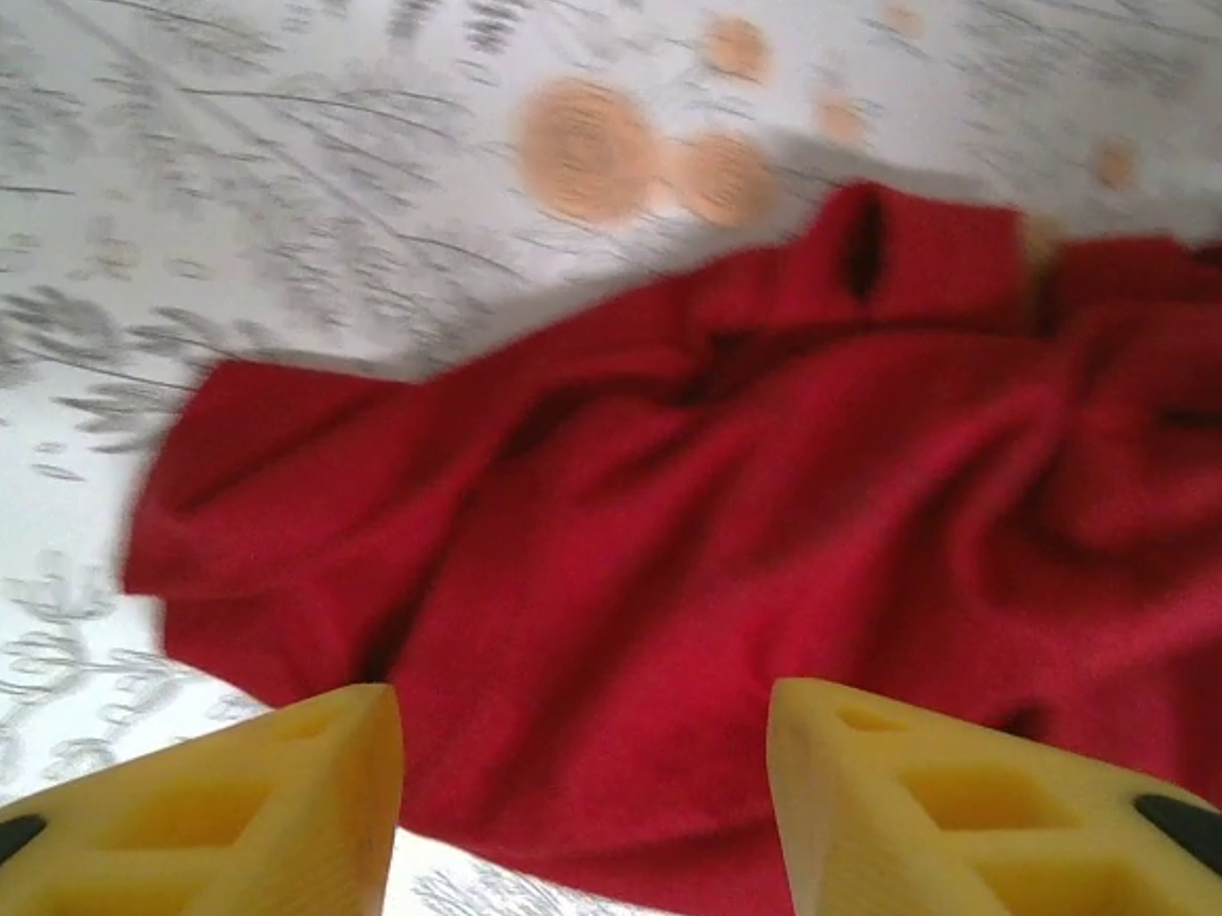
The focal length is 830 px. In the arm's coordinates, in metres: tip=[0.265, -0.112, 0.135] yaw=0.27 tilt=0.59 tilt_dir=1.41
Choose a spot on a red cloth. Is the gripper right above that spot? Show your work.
Red cloth: pixel (813, 456)
Going straight down, the gripper lands at: (468, 602)
Gap right in the image ~ 0.074 m
Gap up in the image ~ 0.031 m
Image right, in the arm's axes = (cos(yaw), sin(yaw)) = (cos(0.27), sin(0.27)) = (0.964, 0.267)
Image up, in the arm's axes = (-sin(yaw), cos(yaw)) = (-0.267, 0.964)
Move = gap right * image right + gap up * image up = 0.074 * (0.964, 0.267) + 0.031 * (-0.267, 0.964) = (0.063, 0.050) m
New position = tip + move = (0.265, -0.112) + (0.063, 0.050) = (0.328, -0.062) m
Length of the move = sqrt(0.063**2 + 0.050**2) = 0.080 m
Lined up (within 0.02 m)? 0.080 >= 0.02, so no
